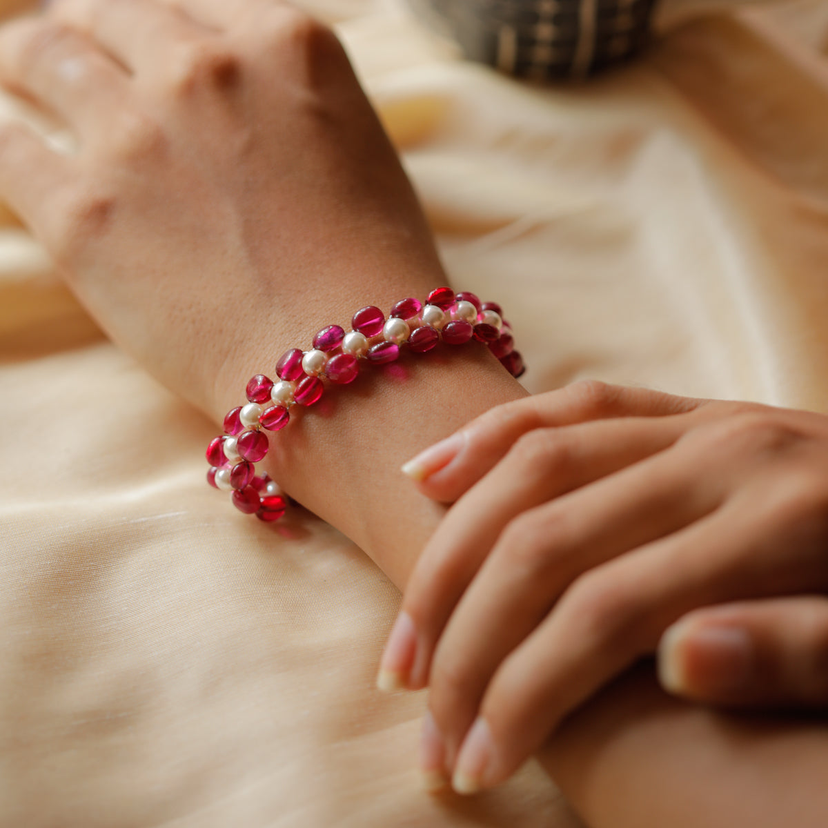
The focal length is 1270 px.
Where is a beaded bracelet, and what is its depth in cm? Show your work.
Pixel: (343, 372)
Edge pixels: (208, 471), (477, 297)
Size in pixels = sqrt((477 - 208)^2 + (471 - 297)^2) = 320 px
Physical size: about 6.2 cm
Depth = focal length * physical size / size in pixels = 1270 * 6.2 / 320 = 24.6 cm
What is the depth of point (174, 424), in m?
0.285
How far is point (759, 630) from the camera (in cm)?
18.9
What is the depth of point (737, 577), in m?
0.195
